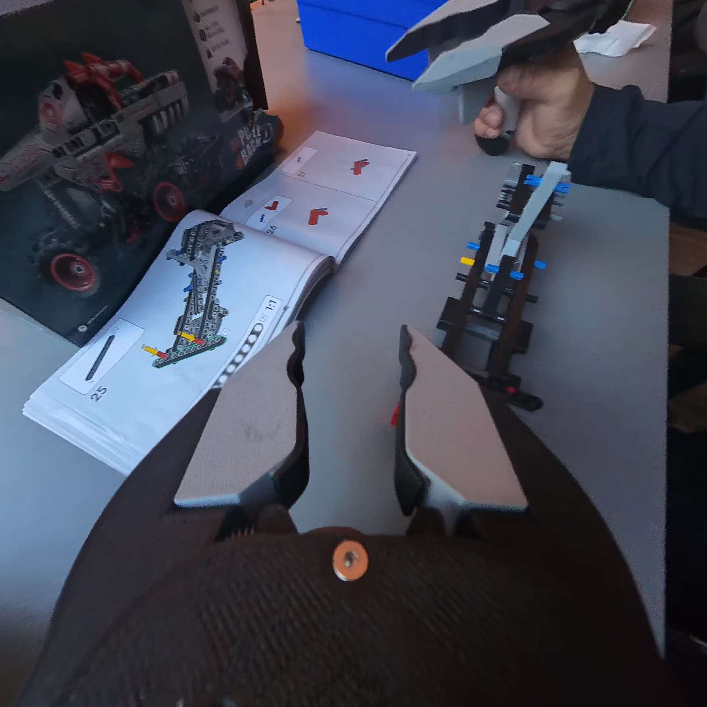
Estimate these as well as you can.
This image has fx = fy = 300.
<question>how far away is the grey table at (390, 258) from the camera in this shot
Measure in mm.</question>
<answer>255</answer>
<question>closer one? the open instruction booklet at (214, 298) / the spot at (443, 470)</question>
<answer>spot at (443, 470)</answer>
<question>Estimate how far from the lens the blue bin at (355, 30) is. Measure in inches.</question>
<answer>16.8</answer>
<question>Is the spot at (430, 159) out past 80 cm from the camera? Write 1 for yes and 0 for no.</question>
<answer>0</answer>
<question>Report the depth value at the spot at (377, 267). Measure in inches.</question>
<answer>9.8</answer>
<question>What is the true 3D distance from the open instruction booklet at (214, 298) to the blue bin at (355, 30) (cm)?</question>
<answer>48.7</answer>
